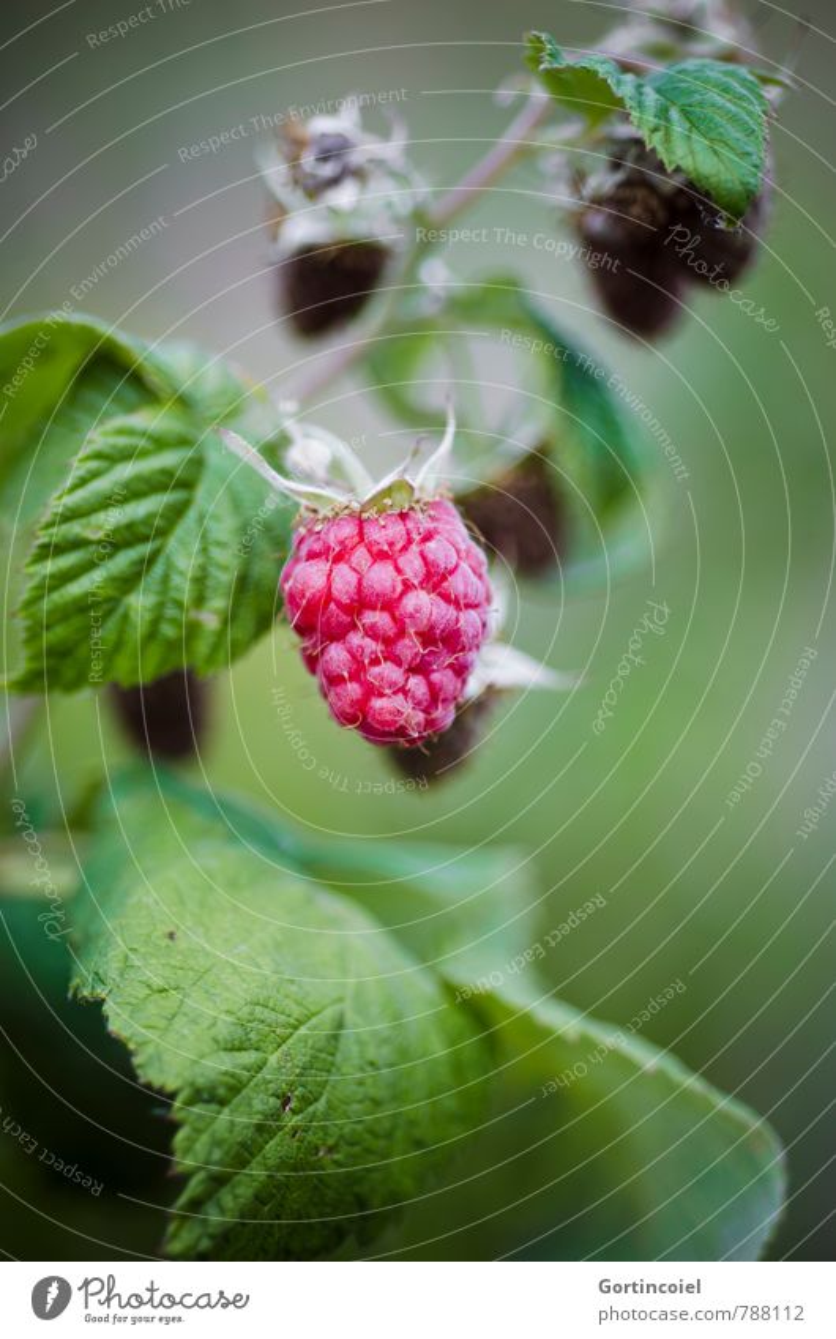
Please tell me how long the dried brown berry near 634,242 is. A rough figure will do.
At its longest, the dried brown berry near 634,242 measures roughly 19 mm.
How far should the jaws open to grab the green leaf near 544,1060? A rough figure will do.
To grasp the green leaf near 544,1060, the gripper must open about 51 mm.
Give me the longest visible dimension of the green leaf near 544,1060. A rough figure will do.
Along its longest axis, the green leaf near 544,1060 measures 83 mm.
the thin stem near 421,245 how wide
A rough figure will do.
Width-wise, the thin stem near 421,245 comes in at 2 mm.
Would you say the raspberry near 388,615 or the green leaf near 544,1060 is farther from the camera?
Of the raspberry near 388,615 and the green leaf near 544,1060, the one sitting further away is the green leaf.
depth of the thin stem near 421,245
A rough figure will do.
Relative to the camera, the thin stem near 421,245 sits at a depth of 180 mm.
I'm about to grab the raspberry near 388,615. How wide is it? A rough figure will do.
The raspberry near 388,615 is roughly 19 mm across.
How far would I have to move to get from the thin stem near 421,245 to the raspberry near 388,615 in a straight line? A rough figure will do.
The segment joining the thin stem near 421,245 and the raspberry near 388,615 has a length of 51 mm.
